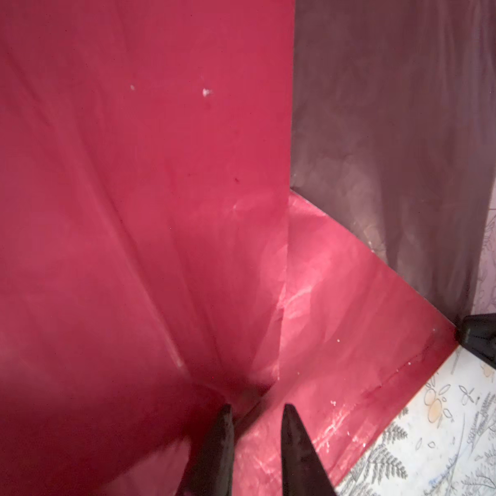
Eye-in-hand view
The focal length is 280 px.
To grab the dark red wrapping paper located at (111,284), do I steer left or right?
Left
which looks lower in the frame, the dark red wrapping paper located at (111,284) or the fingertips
The fingertips
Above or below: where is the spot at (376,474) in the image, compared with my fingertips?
Below
